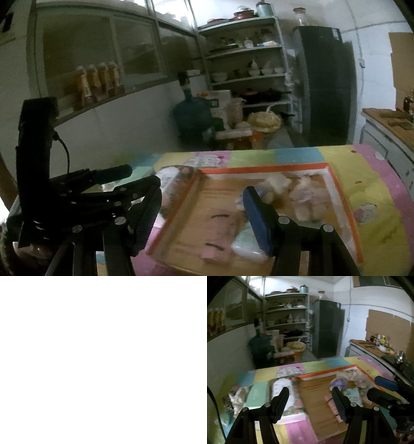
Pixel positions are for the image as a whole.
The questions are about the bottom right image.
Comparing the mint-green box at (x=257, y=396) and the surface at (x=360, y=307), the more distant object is the surface at (x=360, y=307).
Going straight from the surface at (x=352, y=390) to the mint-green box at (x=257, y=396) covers 28.3 centimetres.
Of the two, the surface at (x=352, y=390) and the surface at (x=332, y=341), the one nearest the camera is the surface at (x=352, y=390).
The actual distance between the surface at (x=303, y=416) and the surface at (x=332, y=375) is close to 22.1 centimetres.
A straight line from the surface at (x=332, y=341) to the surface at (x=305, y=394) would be 200.7 centimetres long.
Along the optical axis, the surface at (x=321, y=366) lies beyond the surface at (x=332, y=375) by 7.7 centimetres.
